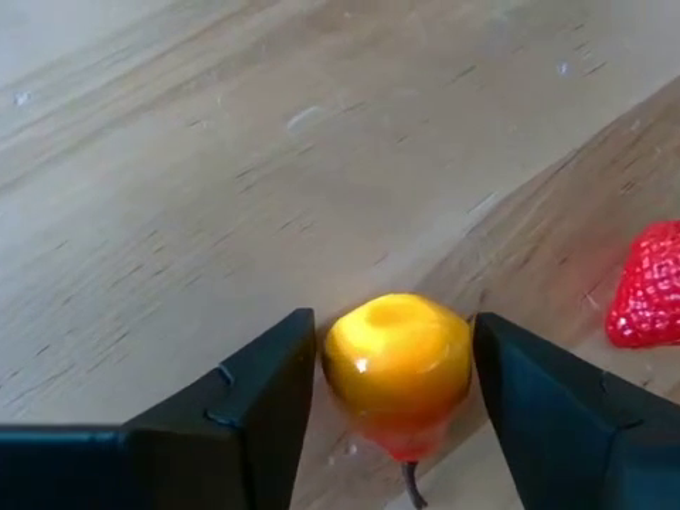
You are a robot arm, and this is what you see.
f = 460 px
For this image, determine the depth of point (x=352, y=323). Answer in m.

By my estimate, point (x=352, y=323) is 0.096 m from the camera.

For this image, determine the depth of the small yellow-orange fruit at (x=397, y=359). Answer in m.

By my estimate, the small yellow-orange fruit at (x=397, y=359) is 0.087 m from the camera.

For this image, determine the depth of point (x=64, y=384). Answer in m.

By my estimate, point (x=64, y=384) is 0.097 m from the camera.

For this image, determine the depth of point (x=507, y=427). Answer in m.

By my estimate, point (x=507, y=427) is 0.085 m from the camera.

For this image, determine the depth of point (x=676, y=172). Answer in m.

By my estimate, point (x=676, y=172) is 0.131 m from the camera.

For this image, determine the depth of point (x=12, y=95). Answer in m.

By my estimate, point (x=12, y=95) is 0.101 m from the camera.

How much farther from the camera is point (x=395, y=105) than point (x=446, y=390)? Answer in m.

Seen from the camera, point (x=395, y=105) lies further off than point (x=446, y=390) by about 0.028 m.

